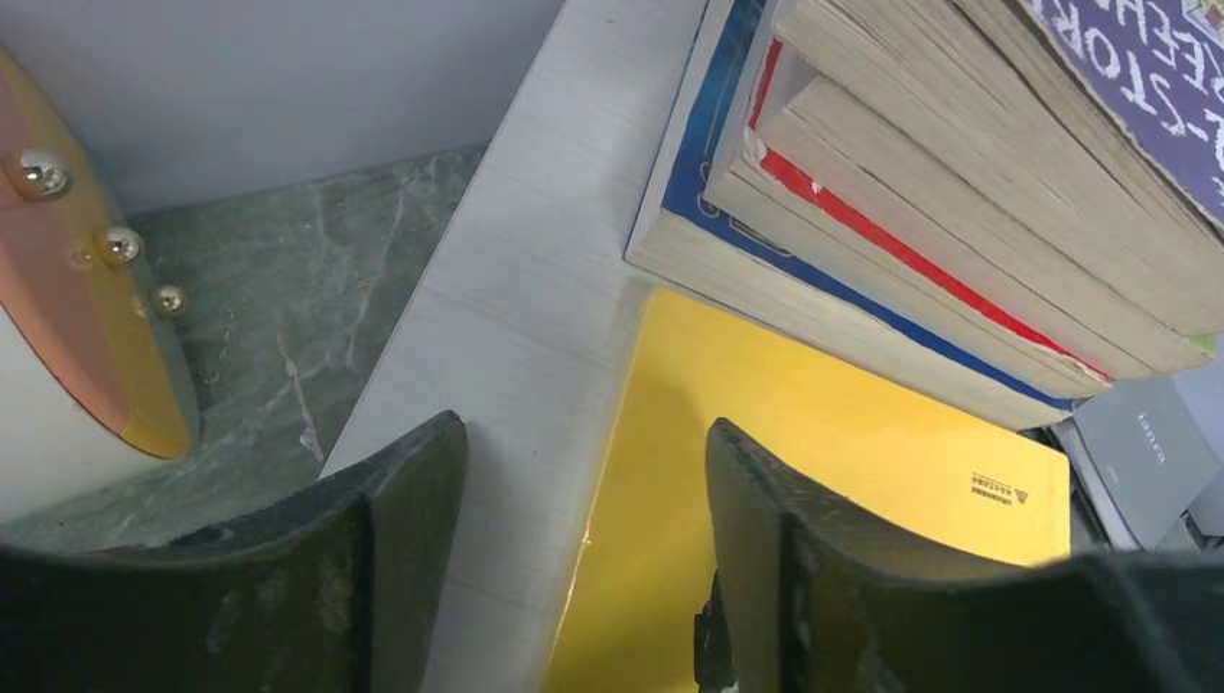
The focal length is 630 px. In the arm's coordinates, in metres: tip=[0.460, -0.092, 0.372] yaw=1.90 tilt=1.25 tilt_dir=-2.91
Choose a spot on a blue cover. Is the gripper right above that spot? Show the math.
Blue cover: at (686, 202)
Spot straight below the gripper: (568, 436)
Offset right in the picture ≈ 0.020 m
Offset up in the picture ≈ 0.056 m
Picture right, in the arm's axes = (cos(yaw), sin(yaw)) = (cos(1.90), sin(1.90)) = (-0.323, 0.946)
Picture up, in the arm's axes = (-sin(yaw), cos(yaw)) = (-0.946, -0.323)
Move = offset right · picture right + offset up · picture up = 0.020 · (-0.323, 0.946) + 0.056 · (-0.946, -0.323) = (-0.059, 0.001) m
New position = tip + move = (0.460, -0.092) + (-0.059, 0.001) = (0.401, -0.091) m
Distance to move = √((-0.059)² + 0.001²) = 0.059 m
Lined up (within 0.02 m)? 0.059 ≥ 0.02, so no
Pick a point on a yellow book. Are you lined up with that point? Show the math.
Yellow book: at (928, 465)
Spot straight below the gripper: (568, 436)
Offset right in the picture ≈ 0.102 m
Offset up in the picture ≈ -0.003 m
Picture right, in the arm's axes = (cos(yaw), sin(yaw)) = (cos(1.90), sin(1.90)) = (-0.323, 0.946)
Picture up, in the arm's axes = (-sin(yaw), cos(yaw)) = (-0.946, -0.323)
Move = offset right · picture right + offset up · picture up = 0.102 · (-0.323, 0.946) + (-0.003) · (-0.946, -0.323) = (-0.030, 0.097) m
New position = tip + move = (0.460, -0.092) + (-0.030, 0.097) = (0.430, 0.005) m
Distance to move = √((-0.030)² + 0.097²) = 0.102 m
Lined up (within 0.02 m)? 0.102 ≥ 0.02, so no
